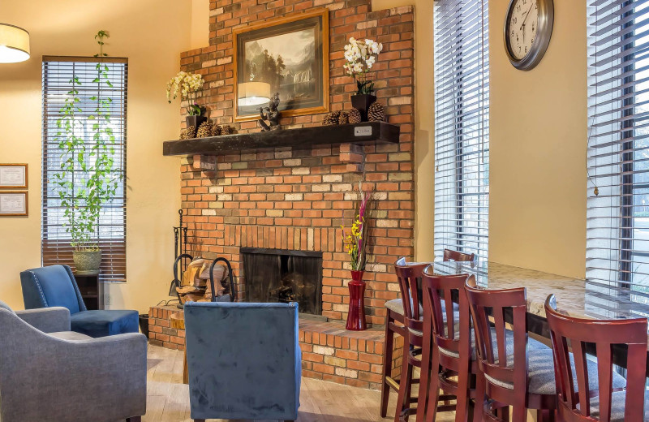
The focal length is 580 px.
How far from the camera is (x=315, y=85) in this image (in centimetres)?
488

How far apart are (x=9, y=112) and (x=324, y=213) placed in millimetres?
3427

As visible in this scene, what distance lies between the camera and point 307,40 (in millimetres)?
4934

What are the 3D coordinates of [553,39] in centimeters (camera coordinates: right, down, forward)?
(117, -87, 296)

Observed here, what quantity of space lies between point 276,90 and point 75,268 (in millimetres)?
2610

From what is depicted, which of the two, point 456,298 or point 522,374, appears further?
point 456,298

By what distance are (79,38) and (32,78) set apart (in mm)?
608

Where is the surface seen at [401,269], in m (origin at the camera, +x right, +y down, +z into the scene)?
(0.40, 0.30, 3.00)

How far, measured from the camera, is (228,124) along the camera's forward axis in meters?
5.43

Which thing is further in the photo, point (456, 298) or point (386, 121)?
point (386, 121)

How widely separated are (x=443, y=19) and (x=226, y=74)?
6.92 ft

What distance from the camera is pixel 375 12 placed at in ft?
15.1

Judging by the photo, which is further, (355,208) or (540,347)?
(355,208)

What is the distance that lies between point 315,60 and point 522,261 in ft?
8.35

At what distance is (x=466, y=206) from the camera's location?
3.99m

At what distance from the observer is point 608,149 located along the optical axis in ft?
8.80

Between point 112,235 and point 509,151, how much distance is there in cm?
411

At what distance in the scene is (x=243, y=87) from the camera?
209 inches

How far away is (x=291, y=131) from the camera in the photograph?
466 centimetres

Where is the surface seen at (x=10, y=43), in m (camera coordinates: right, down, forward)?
(-2.74, -1.46, 5.06)

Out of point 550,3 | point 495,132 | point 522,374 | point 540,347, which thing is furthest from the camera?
point 495,132

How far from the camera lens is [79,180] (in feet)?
19.0

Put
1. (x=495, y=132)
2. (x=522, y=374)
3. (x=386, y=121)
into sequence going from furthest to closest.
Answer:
(x=386, y=121), (x=495, y=132), (x=522, y=374)
